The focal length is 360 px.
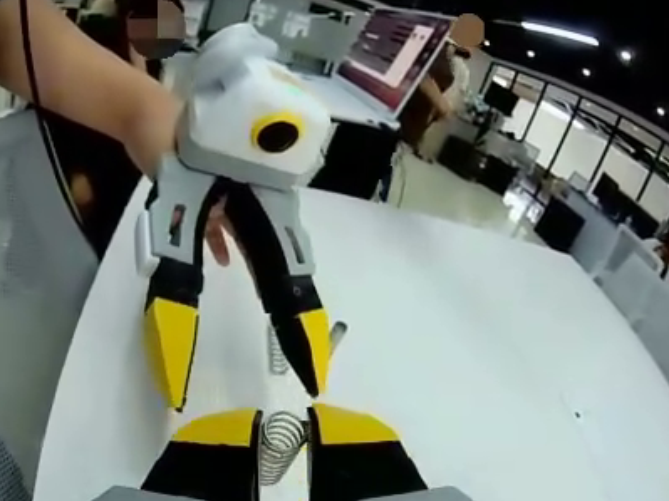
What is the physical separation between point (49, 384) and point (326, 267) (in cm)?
33.8

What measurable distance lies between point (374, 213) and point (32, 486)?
0.632 metres

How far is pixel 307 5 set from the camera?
184.60 inches

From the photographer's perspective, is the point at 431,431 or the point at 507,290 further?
the point at 507,290

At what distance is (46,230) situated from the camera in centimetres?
22.8

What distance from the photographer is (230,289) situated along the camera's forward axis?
354 mm

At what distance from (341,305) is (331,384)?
11.3 cm

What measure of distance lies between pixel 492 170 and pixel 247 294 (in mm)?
5413

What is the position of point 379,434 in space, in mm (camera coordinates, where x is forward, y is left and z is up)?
(85, -14, -48)

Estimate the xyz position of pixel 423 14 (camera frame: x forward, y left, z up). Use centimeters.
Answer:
(60.9, -20.8, 48.7)

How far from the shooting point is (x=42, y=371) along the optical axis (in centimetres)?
19.5

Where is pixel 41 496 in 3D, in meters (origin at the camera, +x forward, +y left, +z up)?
(0.120, 0.171, -0.156)

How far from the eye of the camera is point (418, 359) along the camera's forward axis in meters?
0.368

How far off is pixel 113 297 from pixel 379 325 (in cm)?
28.1

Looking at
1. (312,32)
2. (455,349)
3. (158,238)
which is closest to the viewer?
(158,238)

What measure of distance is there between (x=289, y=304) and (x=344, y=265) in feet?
0.918

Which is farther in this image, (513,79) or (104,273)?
(513,79)

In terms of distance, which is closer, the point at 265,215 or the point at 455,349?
the point at 265,215

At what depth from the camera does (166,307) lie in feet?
0.465

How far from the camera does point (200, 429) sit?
0.277 feet

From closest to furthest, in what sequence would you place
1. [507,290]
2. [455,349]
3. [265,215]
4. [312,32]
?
[265,215]
[455,349]
[507,290]
[312,32]

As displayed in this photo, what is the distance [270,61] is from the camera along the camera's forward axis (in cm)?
17.2

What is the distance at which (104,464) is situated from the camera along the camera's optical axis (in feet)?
0.535
